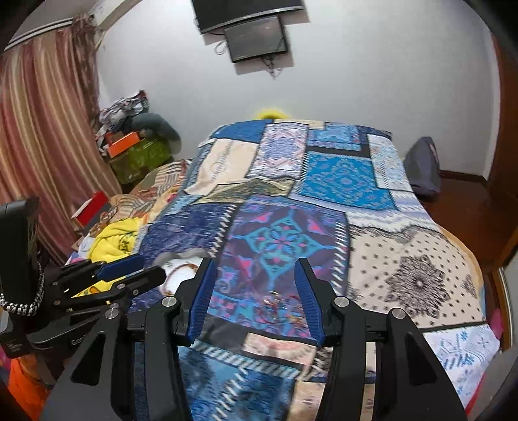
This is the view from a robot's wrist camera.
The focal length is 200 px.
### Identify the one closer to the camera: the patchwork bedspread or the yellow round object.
patchwork bedspread

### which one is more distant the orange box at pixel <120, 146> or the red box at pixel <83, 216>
orange box

